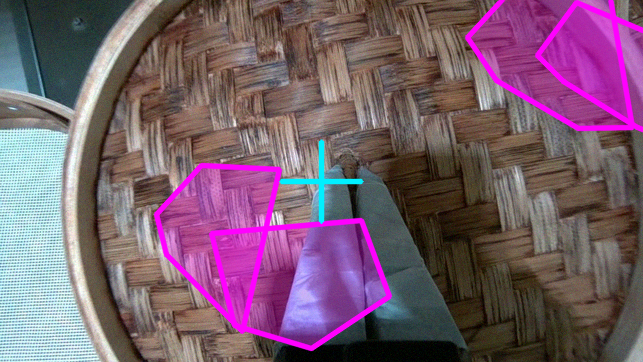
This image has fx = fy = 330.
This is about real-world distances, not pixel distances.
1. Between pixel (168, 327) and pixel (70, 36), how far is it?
41.7 cm.
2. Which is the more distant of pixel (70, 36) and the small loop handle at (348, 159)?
Pixel (70, 36).
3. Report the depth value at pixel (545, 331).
15.1 cm.
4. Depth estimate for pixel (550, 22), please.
15.5 cm.
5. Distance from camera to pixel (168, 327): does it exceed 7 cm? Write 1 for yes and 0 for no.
1
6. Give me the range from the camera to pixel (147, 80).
16.7 cm.
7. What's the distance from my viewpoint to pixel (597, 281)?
15.2 cm.
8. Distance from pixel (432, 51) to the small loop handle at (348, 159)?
6.8 cm.
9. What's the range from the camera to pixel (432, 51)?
16.0 cm.
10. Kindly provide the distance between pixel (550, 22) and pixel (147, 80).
20.0 cm.
